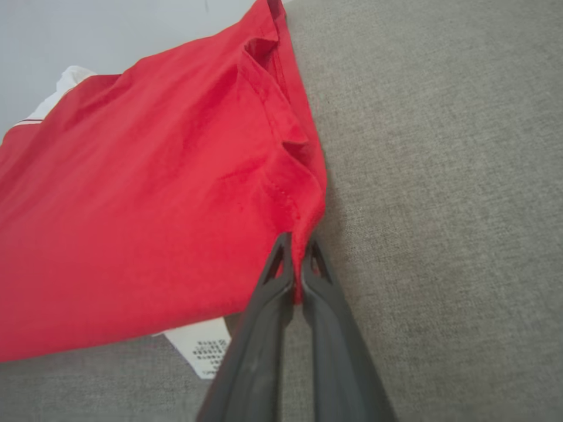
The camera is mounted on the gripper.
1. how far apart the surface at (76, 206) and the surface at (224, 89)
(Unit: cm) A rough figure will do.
roughly 13 centimetres
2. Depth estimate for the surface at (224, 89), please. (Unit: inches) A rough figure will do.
The surface at (224, 89) sits about 8 inches away.
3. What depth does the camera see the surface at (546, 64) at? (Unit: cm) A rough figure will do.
About 13 centimetres from the camera.
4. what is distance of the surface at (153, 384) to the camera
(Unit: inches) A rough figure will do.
I'd estimate 5 inches.
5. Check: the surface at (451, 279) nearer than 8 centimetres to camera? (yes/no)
No.
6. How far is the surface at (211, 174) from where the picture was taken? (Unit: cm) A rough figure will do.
Close to 17 centimetres.
